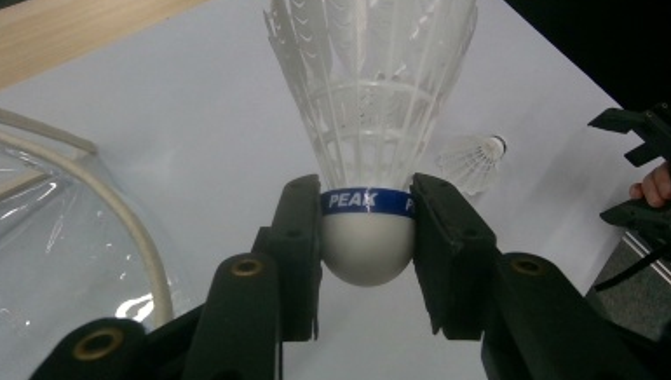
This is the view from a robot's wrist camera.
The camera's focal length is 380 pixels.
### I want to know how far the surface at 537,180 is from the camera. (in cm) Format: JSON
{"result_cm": 42.8}

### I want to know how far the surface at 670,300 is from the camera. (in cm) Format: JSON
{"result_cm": 125.0}

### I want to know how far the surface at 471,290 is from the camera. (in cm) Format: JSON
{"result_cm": 7.6}

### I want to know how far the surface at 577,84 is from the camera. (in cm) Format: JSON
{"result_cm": 49.5}

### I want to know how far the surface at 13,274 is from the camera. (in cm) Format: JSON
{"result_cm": 27.7}

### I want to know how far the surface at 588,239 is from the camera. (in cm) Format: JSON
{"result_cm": 41.7}

